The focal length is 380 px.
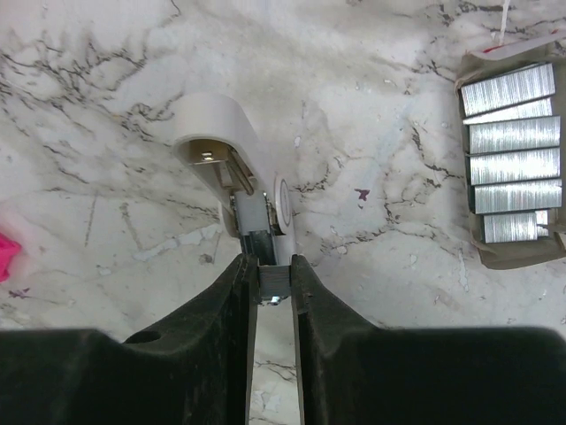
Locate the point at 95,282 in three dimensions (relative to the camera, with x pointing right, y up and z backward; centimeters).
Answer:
(-10.3, -3.8, -20.9)

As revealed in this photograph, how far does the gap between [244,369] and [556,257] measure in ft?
0.42

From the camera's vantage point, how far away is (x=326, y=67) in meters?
0.17

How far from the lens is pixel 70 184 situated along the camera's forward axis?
0.20m

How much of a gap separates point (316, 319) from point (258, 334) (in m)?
0.12

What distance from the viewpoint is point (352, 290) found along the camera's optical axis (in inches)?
7.33

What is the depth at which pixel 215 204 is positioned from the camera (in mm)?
189

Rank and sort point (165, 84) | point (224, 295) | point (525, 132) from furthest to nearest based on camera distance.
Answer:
point (165, 84) → point (525, 132) → point (224, 295)

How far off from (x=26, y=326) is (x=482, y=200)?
253 mm

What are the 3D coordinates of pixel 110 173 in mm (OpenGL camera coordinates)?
(-88, 20, -196)

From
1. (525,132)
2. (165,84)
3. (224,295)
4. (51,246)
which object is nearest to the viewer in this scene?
(224,295)

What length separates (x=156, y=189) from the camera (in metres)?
0.19

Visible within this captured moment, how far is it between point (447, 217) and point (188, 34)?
5.68 inches

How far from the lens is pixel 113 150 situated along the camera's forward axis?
0.19 meters

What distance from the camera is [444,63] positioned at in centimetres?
16.1

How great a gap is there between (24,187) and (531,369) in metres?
0.24

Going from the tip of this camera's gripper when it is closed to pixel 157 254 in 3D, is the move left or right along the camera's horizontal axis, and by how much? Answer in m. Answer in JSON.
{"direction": "left", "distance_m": 0.061}

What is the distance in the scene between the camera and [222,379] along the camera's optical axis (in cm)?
7.5

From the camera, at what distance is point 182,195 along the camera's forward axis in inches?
7.53

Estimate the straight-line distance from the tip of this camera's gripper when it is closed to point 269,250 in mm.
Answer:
15

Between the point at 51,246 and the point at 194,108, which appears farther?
the point at 51,246

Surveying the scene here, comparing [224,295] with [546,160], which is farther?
[546,160]

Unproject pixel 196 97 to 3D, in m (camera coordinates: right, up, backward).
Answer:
(-0.026, 0.034, -0.115)

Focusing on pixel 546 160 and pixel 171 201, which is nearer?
pixel 546 160

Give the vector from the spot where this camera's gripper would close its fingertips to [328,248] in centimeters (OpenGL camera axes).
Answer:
(2.6, 0.3, -3.5)

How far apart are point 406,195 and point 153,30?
0.457ft

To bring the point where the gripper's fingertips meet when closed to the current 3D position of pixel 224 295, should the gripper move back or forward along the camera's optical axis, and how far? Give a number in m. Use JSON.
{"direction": "back", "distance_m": 0.049}
